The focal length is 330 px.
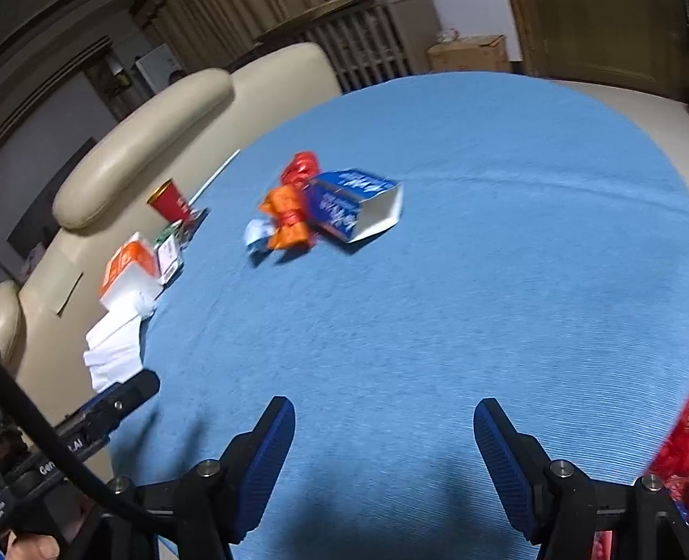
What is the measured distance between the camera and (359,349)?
0.771ft

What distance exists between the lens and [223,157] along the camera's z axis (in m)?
0.732

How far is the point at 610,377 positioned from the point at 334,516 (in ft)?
0.612

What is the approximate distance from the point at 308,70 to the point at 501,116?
0.691 m

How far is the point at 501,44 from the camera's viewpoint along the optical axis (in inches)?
64.16

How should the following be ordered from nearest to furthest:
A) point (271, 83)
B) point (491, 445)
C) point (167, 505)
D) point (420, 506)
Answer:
point (167, 505)
point (491, 445)
point (420, 506)
point (271, 83)

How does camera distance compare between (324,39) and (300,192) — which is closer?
(300,192)

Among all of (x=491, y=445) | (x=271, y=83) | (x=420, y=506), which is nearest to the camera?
(x=491, y=445)

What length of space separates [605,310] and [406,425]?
152mm

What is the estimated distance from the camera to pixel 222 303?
0.349 meters

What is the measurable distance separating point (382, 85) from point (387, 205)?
0.525m

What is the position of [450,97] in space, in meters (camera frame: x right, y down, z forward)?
(0.168, -0.312, 0.480)

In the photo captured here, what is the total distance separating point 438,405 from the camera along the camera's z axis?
184mm

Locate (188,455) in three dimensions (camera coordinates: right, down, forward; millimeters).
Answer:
(-139, 146, 237)

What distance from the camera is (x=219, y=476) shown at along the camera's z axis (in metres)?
0.069

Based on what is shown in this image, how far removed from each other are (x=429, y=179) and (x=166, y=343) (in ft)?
1.160

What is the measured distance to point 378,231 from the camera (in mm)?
302

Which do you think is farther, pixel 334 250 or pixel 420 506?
pixel 334 250

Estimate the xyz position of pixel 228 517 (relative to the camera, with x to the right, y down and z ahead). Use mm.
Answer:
(-29, 54, 60)

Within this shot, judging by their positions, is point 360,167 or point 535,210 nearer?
point 535,210

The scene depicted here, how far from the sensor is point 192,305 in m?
0.377

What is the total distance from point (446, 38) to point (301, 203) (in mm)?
2293

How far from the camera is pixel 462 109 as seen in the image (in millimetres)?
431
